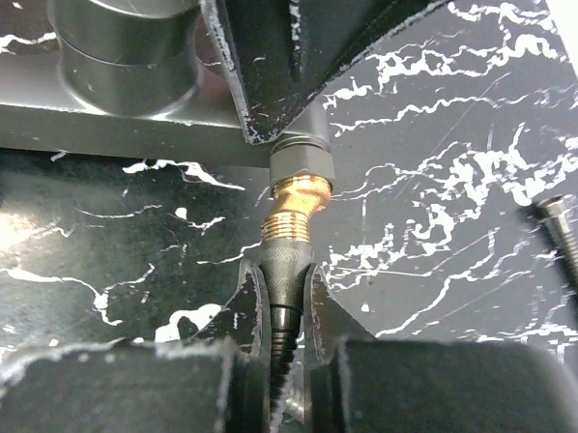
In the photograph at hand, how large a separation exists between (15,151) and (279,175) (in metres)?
0.125

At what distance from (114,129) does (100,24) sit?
0.049 m

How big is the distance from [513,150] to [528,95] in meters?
0.082

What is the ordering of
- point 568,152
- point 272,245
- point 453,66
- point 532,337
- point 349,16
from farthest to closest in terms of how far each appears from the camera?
1. point 568,152
2. point 453,66
3. point 532,337
4. point 272,245
5. point 349,16

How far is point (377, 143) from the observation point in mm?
278

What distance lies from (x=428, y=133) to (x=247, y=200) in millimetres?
171

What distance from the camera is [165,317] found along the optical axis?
18.6 centimetres

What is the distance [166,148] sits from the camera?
0.166 metres

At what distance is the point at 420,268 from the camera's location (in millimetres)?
266

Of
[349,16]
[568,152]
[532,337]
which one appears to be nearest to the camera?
[349,16]

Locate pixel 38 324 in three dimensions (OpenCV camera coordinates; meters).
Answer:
(-0.109, 0.047, 0.163)

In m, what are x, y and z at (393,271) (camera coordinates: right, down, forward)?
(0.071, 0.037, 0.255)

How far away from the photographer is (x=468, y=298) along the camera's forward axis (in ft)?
0.917

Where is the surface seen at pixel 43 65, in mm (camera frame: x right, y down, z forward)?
(-94, -58, 147)

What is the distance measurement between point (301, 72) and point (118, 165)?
0.114m

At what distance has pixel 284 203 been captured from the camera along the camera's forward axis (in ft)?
0.496

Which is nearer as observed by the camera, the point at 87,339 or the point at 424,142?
the point at 87,339

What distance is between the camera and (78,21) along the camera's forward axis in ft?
0.370

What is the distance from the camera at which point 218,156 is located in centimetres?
17.3

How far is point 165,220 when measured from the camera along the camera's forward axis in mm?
198

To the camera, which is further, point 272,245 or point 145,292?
point 145,292

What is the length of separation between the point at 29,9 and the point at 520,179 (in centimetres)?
38.6

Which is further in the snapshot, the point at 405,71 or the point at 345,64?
the point at 405,71
